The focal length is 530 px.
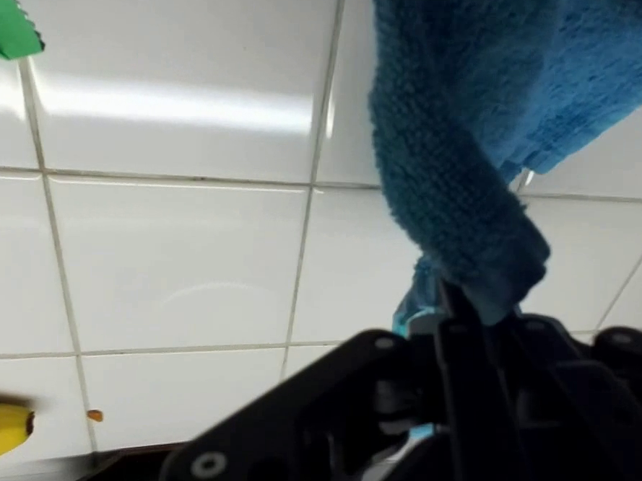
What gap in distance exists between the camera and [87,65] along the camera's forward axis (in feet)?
0.680

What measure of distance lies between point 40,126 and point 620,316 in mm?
363

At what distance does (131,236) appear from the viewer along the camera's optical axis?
0.257 metres

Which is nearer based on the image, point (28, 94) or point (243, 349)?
point (28, 94)

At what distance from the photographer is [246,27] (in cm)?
20.5

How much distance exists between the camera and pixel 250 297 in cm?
29.3

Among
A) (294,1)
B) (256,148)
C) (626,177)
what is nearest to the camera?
(294,1)

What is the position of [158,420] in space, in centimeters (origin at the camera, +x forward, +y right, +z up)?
(34.6, -10.2, -11.4)

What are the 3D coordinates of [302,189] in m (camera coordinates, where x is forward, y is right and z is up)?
(0.254, -0.008, 0.024)

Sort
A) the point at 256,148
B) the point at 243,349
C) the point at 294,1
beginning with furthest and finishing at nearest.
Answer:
the point at 243,349 → the point at 256,148 → the point at 294,1

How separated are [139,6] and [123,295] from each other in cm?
14.3

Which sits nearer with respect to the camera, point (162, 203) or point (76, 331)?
point (162, 203)

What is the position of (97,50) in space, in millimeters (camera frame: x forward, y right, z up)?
(204, -82, 70)

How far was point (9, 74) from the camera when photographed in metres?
0.206

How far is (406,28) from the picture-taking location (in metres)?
0.128

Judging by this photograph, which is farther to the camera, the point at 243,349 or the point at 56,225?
the point at 243,349

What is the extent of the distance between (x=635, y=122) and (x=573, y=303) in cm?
13.3

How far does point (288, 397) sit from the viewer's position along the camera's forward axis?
0.336ft

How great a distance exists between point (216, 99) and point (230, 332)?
0.460ft

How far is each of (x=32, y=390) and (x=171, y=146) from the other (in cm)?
17.6

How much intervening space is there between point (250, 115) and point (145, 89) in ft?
0.135

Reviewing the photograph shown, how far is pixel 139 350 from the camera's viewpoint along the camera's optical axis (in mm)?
305

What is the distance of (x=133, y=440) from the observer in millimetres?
355
